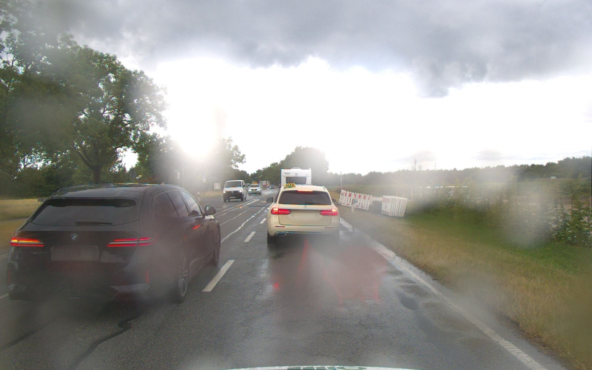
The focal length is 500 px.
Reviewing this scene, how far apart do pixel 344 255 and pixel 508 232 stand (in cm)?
801

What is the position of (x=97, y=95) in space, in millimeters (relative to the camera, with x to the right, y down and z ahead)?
(-15536, -6290, 38045)

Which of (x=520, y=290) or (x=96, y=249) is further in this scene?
(x=520, y=290)

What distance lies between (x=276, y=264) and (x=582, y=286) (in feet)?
17.8

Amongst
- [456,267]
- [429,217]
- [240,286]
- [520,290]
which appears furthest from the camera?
[429,217]

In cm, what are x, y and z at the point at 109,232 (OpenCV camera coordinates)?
(-186, 47, 483)

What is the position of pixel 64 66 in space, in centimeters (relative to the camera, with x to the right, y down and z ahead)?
(-1475, -686, 3104)

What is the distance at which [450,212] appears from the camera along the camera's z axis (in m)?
23.6

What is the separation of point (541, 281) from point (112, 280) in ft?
23.5

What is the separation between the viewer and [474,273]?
7.92 metres

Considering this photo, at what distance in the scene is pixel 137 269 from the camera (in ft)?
16.1

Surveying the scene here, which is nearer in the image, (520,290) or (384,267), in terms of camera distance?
(520,290)

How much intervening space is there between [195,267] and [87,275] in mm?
2700

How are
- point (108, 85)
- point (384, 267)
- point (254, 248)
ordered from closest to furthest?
1. point (384, 267)
2. point (254, 248)
3. point (108, 85)

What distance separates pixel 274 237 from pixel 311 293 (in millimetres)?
1556

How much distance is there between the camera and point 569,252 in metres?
12.3

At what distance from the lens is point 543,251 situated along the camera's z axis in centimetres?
1298

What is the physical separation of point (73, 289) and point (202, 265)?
122 inches

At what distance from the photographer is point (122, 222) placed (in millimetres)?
4983

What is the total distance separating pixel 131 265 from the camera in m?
4.88

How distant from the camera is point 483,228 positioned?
60.5 ft

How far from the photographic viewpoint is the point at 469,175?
2123 cm

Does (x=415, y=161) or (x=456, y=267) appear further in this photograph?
(x=415, y=161)
